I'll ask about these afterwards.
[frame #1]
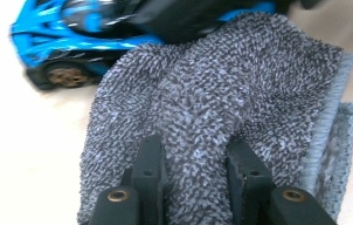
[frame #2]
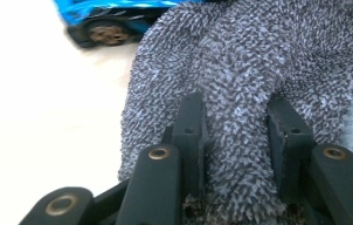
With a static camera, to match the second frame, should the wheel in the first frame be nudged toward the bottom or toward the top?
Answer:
toward the top
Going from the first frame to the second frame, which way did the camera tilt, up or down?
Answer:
down
